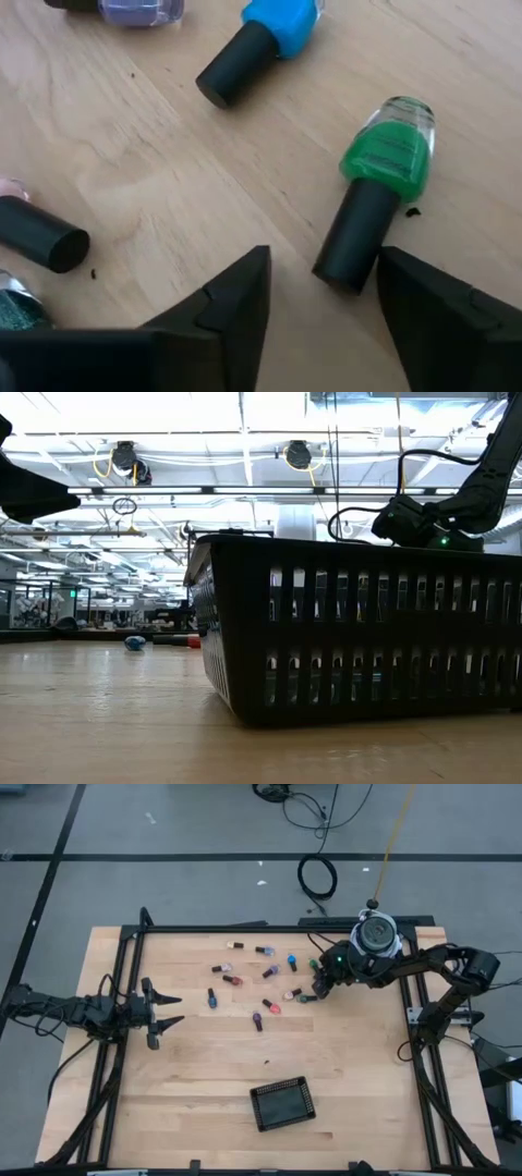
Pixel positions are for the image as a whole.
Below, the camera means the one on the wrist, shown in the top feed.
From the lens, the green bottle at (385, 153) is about 9 centimetres away.
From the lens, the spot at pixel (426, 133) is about 9 centimetres away.
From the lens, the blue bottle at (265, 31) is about 12 centimetres away.
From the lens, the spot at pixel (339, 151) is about 11 centimetres away.
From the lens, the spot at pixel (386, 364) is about 9 centimetres away.
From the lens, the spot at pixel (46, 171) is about 12 centimetres away.
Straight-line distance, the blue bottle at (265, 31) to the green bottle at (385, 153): 6 centimetres.
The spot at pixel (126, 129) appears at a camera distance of 12 centimetres.
